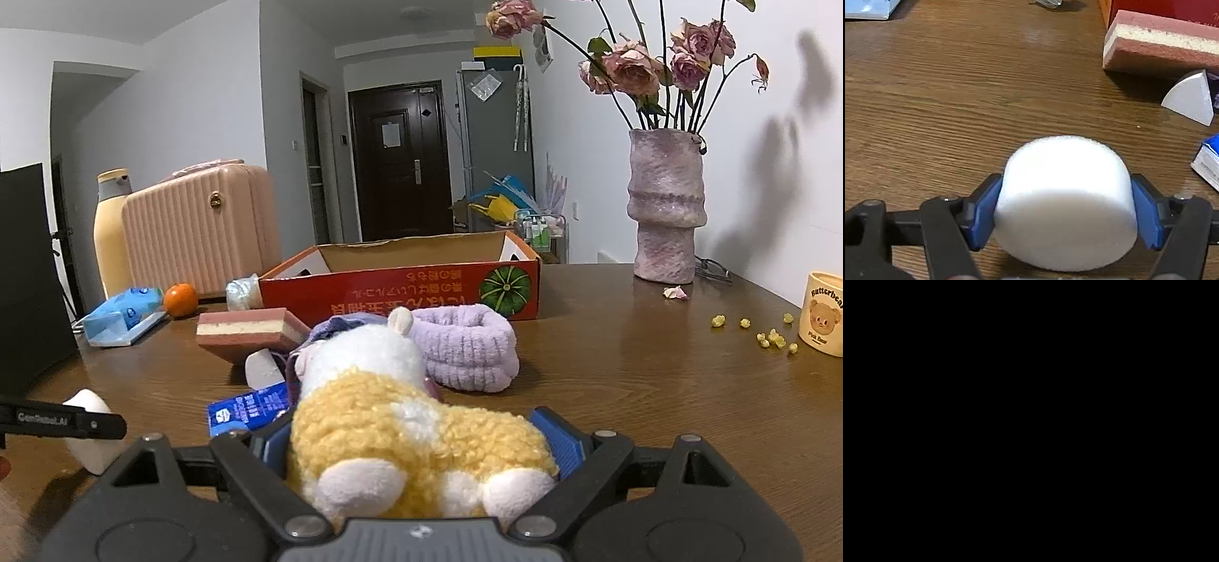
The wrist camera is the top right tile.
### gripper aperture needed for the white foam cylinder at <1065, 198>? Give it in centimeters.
~5.0 centimeters

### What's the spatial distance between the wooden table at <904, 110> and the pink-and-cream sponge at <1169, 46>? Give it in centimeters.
~20.0 centimeters

